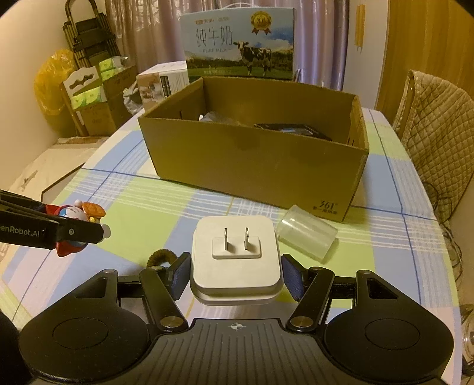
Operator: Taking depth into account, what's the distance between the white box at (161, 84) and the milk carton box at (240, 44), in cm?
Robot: About 26.0 centimetres apart.
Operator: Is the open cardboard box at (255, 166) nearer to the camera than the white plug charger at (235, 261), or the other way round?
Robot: The white plug charger is closest.
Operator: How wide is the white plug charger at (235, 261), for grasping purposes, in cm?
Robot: Somewhere near 4.9 centimetres.
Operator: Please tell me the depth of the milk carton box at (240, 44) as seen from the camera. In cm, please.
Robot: I'd say 41.0 centimetres.
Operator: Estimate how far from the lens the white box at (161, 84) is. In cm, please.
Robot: 54.2 centimetres from the camera.
